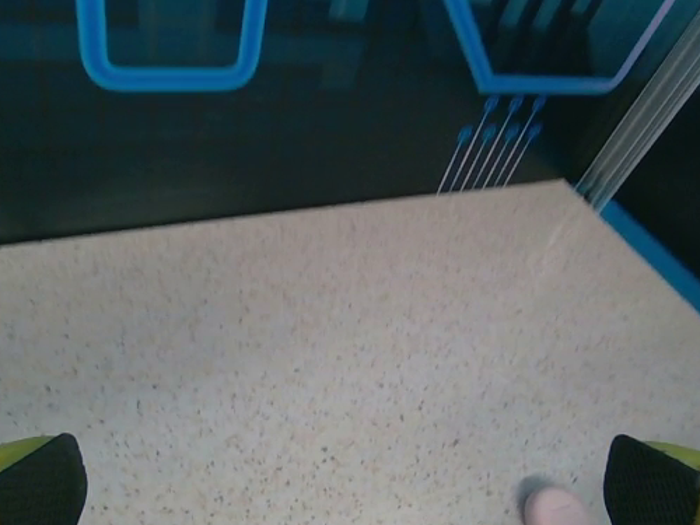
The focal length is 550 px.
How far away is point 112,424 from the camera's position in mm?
373

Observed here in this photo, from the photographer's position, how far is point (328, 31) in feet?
1.492

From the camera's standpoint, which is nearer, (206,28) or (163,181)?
(206,28)

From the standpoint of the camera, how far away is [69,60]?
379 millimetres

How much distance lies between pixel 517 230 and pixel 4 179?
0.536 metres

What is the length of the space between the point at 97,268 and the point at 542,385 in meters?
0.411

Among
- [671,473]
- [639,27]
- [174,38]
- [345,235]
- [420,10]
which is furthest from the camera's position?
[639,27]

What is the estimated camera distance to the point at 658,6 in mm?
607

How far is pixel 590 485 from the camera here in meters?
0.442

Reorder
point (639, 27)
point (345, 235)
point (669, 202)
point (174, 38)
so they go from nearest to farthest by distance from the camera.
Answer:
point (174, 38)
point (345, 235)
point (639, 27)
point (669, 202)

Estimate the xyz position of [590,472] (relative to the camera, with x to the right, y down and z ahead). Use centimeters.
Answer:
(19.9, 17.4, 45.0)

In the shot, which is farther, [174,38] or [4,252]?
[4,252]

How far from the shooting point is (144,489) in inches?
13.76

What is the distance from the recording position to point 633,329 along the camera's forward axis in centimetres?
59.4

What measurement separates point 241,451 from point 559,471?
257mm

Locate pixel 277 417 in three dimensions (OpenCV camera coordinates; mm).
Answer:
(-55, 118, 411)

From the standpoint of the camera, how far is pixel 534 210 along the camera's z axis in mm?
708

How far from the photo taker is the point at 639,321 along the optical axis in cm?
60.6

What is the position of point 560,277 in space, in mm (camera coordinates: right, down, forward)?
(239, 18, 623)

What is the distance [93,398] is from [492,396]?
12.74 inches

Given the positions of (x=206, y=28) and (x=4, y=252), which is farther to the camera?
(x=4, y=252)

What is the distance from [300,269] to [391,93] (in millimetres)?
193

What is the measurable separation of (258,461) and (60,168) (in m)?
0.280
